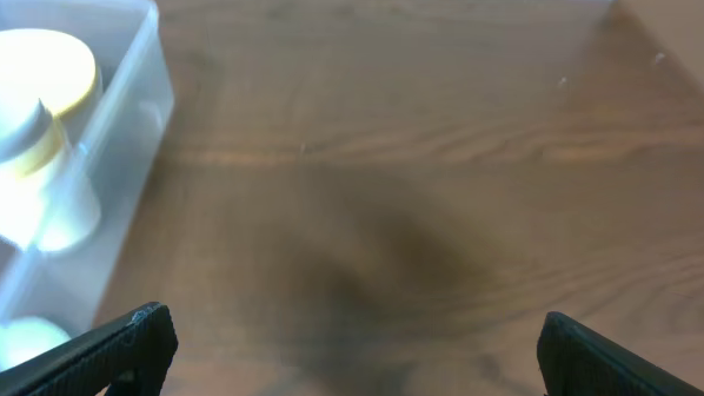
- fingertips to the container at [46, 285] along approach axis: 9.8 cm
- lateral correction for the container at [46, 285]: left
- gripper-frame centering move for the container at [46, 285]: left by 17.0 cm, down by 5.9 cm
